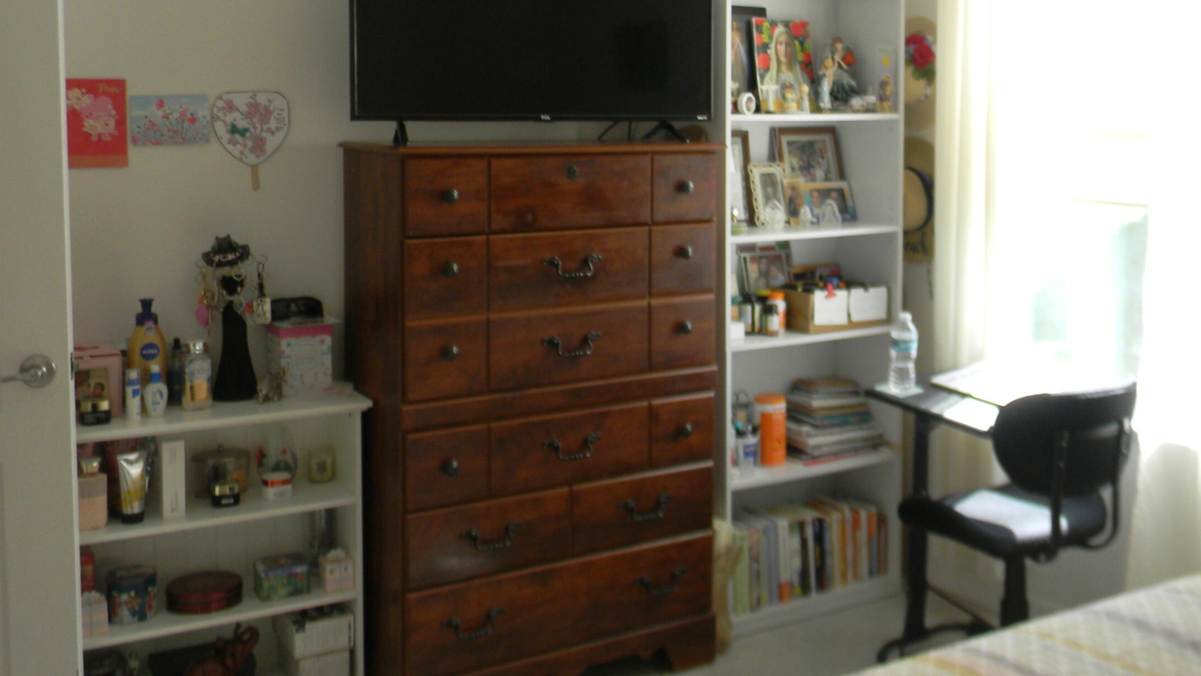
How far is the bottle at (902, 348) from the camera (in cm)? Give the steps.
Opposite edges: (903, 311), (902, 394)
Real size ≈ 21.9 cm
Size in pixels = √((903 - 902)² + (394 - 311)²) = 83 px
Focal length ≈ 1350 px
Distance = focal length × real size / size in pixels = 1350 × 21.9 / 83 = 356.2 cm
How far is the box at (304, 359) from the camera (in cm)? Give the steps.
Opposite edges: (299, 324), (299, 398)
Real size ≈ 17.8 cm
Size in pixels = 398 - 324 = 74 px
Distance = focal length × real size / size in pixels = 1350 × 17.8 / 74 = 324.7 cm
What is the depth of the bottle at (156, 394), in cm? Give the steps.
Opposite edges: (154, 366), (153, 417)
Real size ≈ 11.2 cm
Size in pixels = √((154 - 153)² + (417 - 366)²) = 51 px
Distance = focal length × real size / size in pixels = 1350 × 11.2 / 51 = 296.5 cm
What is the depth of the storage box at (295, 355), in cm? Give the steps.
Opposite edges: (300, 324), (300, 398)
Real size ≈ 17.8 cm
Size in pixels = 398 - 324 = 74 px
Distance = focal length × real size / size in pixels = 1350 × 17.8 / 74 = 324.7 cm
